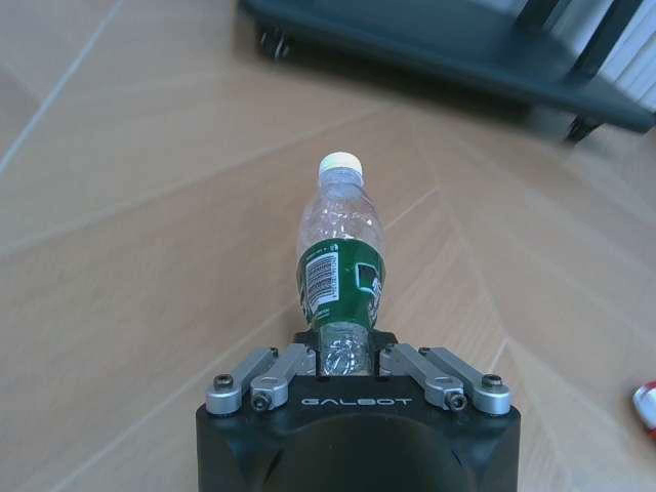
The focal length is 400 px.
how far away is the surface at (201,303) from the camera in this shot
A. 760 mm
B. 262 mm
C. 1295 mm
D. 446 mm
B
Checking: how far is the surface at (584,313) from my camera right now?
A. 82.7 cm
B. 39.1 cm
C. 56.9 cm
B
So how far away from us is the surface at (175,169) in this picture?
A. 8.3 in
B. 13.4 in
B
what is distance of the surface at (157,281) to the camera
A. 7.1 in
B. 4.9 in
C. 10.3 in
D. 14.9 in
C
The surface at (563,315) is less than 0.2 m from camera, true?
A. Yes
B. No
B
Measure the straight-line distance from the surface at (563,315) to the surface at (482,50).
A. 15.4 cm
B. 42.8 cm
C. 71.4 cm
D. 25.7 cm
B
